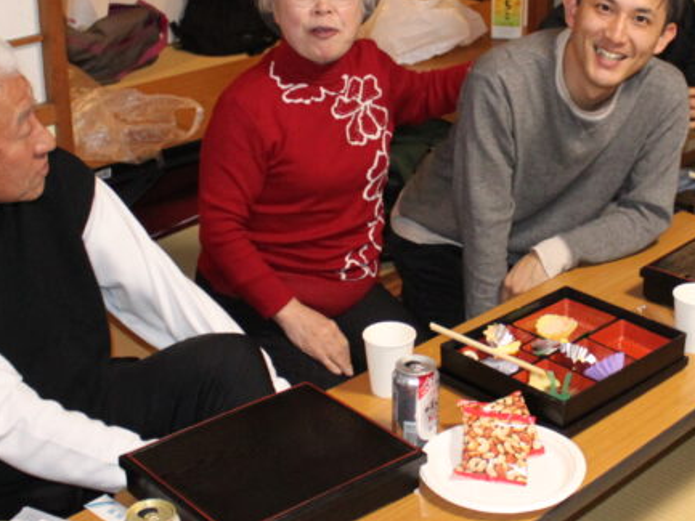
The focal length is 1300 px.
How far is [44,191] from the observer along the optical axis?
2373 mm

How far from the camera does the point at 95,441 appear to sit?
2.22 meters

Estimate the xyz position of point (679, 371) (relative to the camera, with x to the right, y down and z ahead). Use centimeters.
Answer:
(61, 21, 238)

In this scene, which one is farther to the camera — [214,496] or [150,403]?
[150,403]

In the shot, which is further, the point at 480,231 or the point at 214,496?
the point at 480,231

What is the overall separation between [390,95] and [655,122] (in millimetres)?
615

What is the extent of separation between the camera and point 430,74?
306 cm

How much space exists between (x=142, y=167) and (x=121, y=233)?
1.67m

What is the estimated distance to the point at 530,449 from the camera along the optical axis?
207 centimetres

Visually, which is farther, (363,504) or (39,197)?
(39,197)

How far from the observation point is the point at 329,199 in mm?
2925

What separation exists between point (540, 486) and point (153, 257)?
940 mm

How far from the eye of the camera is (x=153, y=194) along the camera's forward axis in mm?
4424

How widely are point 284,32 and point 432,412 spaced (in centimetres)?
103

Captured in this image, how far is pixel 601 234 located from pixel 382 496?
106cm

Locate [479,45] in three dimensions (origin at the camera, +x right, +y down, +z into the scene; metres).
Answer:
(0.53, -0.87, 5.18)

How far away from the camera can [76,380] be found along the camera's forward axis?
8.18ft

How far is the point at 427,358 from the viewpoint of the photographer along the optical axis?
2171 mm

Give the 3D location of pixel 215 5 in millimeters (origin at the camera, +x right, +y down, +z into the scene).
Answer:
(-511, -996, 5091)

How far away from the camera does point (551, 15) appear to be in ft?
11.1

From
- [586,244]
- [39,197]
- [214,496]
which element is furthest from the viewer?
[586,244]

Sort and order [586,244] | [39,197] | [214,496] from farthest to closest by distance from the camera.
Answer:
1. [586,244]
2. [39,197]
3. [214,496]

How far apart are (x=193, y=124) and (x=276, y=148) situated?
62.8 inches
